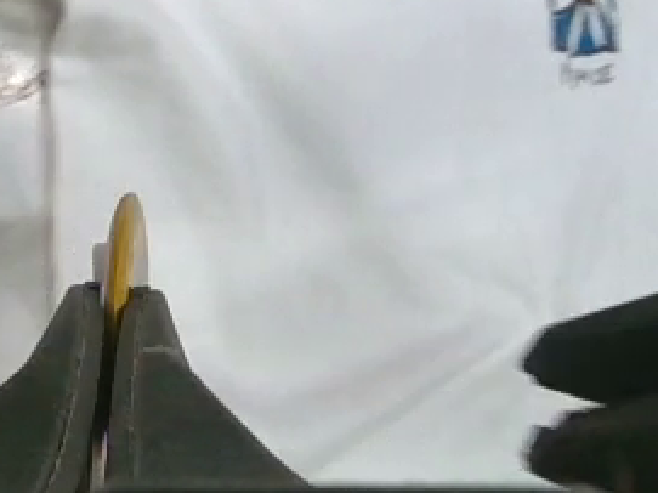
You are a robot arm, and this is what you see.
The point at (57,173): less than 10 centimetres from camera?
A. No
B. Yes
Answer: A
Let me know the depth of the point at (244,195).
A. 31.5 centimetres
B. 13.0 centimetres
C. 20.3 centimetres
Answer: A
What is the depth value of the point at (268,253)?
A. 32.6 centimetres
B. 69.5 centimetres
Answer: A
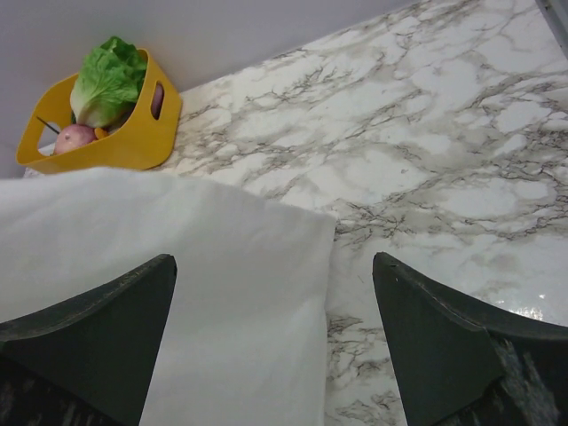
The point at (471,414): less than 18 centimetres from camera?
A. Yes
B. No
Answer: A
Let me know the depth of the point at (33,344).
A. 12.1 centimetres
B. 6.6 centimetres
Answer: B
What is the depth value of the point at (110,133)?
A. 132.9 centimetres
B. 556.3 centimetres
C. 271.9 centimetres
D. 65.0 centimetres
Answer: D
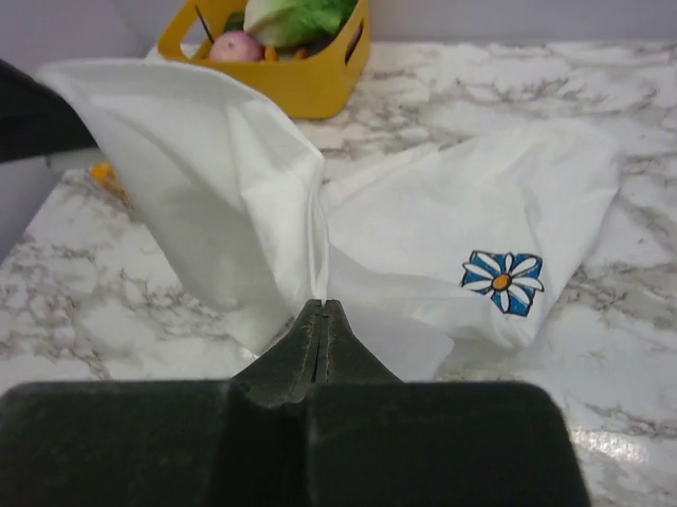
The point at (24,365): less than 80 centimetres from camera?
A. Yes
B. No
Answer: A
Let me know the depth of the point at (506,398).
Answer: 3.3 centimetres
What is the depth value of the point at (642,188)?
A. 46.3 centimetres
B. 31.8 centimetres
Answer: A
